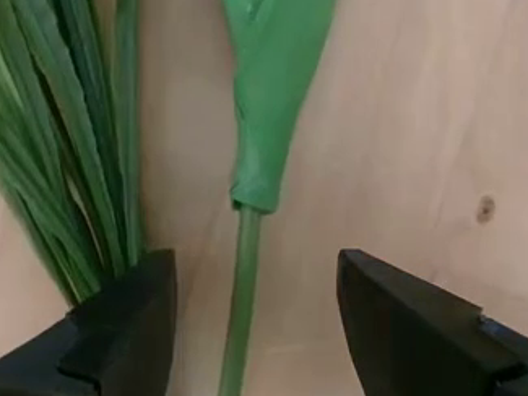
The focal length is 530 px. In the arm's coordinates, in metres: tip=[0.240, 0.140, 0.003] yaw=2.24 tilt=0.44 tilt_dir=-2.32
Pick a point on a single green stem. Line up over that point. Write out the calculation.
Single green stem: pixel (239, 330)
Going straight down, the gripper lands at: (260, 279)
Offset right in the image ≈ -0.004 m
Offset up in the image ≈ -0.010 m
Image right, in the arm's axes = (cos(yaw), sin(yaw)) = (cos(2.24), sin(2.24)) = (-0.620, 0.784)
Image up, in the arm's axes = (-sin(yaw), cos(yaw)) = (-0.784, -0.620)
Move = offset right × image right + offset up × image up = -0.004 × (-0.620, 0.784) + (-0.010) × (-0.784, -0.620) = (0.010, 0.003) m
Target = tip + move = (0.240, 0.140) + (0.010, 0.003) = (0.250, 0.143) m
Length of the move = √(0.010² + 0.003²) = 0.010 m
Lined up to begin with (within 0.02 m)? 0.010 < 0.02, so yes
